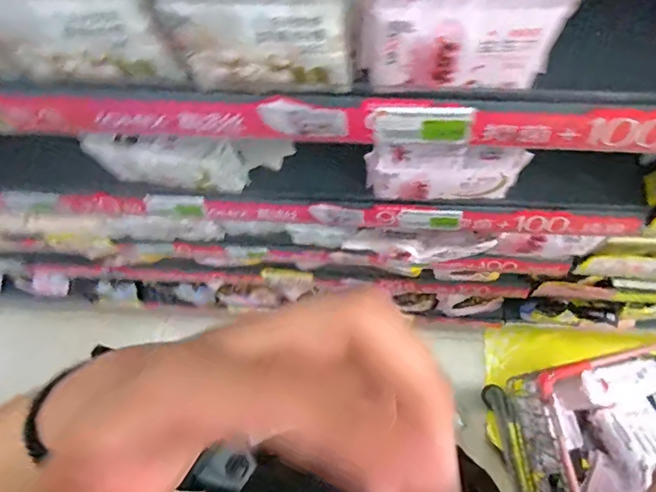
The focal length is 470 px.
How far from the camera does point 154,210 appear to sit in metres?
0.673

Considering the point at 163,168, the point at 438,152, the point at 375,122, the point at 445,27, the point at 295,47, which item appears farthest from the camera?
the point at 163,168

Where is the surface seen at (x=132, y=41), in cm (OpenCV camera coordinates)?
(-14.3, -15.2, 35.7)

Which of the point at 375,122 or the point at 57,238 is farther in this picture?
the point at 57,238

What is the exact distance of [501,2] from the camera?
291mm

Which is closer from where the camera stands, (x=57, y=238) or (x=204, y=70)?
(x=204, y=70)

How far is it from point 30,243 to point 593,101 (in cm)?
95.0

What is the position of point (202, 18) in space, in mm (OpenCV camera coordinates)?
(-82, -152, 316)

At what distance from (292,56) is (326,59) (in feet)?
0.082

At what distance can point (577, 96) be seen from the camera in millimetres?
359

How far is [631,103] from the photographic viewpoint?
359 millimetres

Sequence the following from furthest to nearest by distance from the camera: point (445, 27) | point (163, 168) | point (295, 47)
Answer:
point (163, 168)
point (295, 47)
point (445, 27)

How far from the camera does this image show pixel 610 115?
0.362 meters

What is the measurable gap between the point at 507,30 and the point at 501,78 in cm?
4.6

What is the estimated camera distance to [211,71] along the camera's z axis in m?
0.363

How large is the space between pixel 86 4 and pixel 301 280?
2.710ft

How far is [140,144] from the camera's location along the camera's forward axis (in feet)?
1.914

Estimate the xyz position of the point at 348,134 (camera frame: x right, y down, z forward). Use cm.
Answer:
(1.9, -9.7, 40.6)

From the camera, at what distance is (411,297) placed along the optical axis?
45.68 inches

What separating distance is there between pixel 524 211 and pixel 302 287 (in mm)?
622

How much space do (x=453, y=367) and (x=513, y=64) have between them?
125.8 centimetres

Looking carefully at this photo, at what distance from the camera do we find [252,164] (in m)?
0.637

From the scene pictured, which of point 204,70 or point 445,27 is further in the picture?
point 204,70
